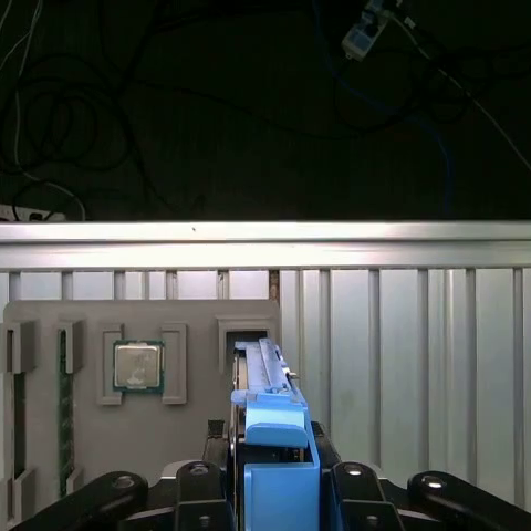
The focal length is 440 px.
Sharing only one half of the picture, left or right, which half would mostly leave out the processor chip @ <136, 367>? right
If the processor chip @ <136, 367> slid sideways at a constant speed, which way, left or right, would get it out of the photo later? right
